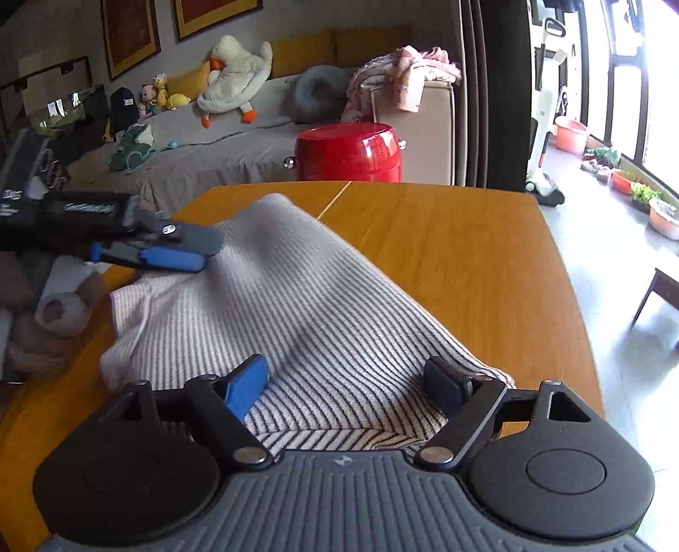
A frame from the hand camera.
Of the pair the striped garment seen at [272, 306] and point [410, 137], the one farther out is point [410, 137].
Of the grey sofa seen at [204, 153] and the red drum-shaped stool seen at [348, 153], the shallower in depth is the red drum-shaped stool.
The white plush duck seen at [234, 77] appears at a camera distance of fifty-seven inches.
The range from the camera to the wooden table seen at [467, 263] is eleven inches.
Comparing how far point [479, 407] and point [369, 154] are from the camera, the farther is point [369, 154].
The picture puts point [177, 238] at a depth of seven inches.
